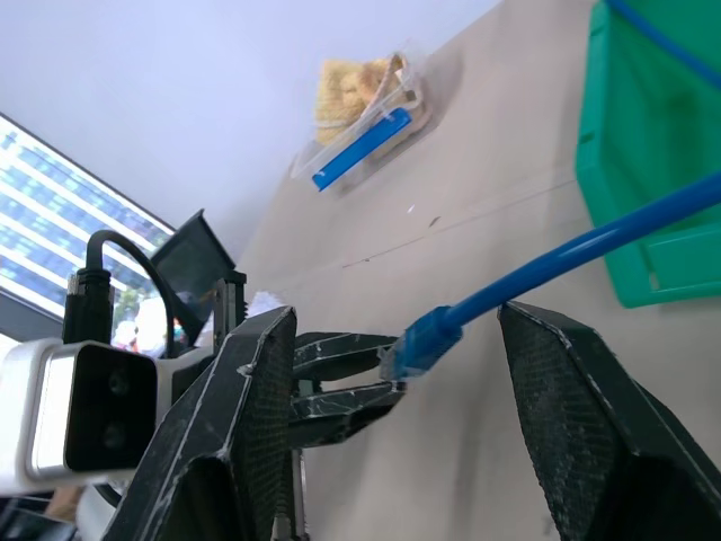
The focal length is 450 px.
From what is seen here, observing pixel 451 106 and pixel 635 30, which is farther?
pixel 451 106

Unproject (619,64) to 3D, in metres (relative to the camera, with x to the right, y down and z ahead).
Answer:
(0.127, -0.100, 0.212)

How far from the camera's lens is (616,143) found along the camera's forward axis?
0.188 metres

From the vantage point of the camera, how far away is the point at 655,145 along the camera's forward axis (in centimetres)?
21.3

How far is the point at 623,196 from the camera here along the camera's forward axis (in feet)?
0.589

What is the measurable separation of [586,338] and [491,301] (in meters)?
0.019

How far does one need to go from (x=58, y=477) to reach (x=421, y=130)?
45.5 cm

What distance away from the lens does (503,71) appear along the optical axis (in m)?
0.434

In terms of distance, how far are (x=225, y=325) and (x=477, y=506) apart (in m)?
0.145

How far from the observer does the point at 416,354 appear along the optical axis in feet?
0.331

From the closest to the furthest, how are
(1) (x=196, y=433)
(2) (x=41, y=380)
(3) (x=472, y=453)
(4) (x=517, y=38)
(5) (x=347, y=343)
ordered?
(1) (x=196, y=433) → (2) (x=41, y=380) → (5) (x=347, y=343) → (3) (x=472, y=453) → (4) (x=517, y=38)

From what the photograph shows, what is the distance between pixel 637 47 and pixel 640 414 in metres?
0.237

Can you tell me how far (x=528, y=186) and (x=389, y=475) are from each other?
0.697 ft

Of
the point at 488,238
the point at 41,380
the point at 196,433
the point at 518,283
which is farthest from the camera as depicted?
the point at 488,238

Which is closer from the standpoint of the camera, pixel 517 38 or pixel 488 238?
pixel 488 238

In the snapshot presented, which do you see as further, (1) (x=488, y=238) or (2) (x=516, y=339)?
(1) (x=488, y=238)

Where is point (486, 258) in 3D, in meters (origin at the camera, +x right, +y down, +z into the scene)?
(0.089, -0.009, 0.304)

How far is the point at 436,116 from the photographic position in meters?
0.485

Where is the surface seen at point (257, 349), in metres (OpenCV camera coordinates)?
(-0.016, 0.013, 0.072)

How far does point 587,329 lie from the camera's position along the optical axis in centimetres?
7.6

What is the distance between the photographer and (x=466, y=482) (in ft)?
0.722

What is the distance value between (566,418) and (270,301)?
48.7cm

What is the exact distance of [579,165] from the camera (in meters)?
0.181
